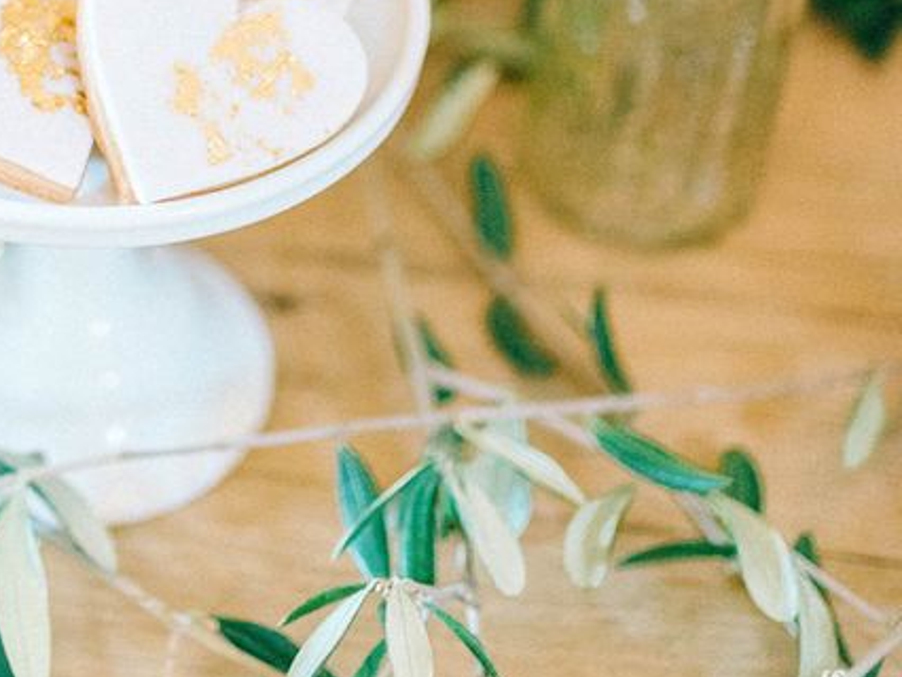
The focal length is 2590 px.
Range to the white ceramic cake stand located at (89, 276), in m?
roughly 0.75 m
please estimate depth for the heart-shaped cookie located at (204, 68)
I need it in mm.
roughly 671 mm
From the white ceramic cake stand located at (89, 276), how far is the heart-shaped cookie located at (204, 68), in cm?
roughly 10 cm
